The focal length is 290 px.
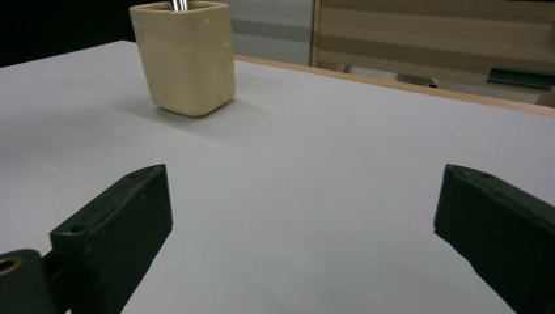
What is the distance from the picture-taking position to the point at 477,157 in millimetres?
257

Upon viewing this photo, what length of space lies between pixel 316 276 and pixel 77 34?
1.049m

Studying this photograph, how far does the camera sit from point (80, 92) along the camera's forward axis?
0.388 metres

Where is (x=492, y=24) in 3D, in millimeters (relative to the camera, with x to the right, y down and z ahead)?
(837, -514, 1095)

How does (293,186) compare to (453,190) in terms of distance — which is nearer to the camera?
(453,190)

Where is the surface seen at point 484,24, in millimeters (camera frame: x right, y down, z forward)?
(816, -520, 1107)

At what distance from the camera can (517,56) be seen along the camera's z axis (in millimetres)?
1116

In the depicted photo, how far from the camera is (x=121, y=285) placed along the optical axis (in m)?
0.067

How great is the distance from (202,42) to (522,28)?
131.7 cm

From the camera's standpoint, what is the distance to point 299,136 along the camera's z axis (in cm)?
28.8

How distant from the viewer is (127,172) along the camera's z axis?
24.1 centimetres

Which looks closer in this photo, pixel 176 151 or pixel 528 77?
pixel 176 151

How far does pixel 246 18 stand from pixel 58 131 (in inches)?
58.05

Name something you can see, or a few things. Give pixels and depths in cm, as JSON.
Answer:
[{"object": "cup", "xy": [185, 55], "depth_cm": 27.6}]

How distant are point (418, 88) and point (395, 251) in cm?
35.6

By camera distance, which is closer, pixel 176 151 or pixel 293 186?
pixel 293 186

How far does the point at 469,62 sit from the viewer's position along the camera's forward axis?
1207 mm

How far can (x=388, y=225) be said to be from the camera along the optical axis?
19.2 centimetres
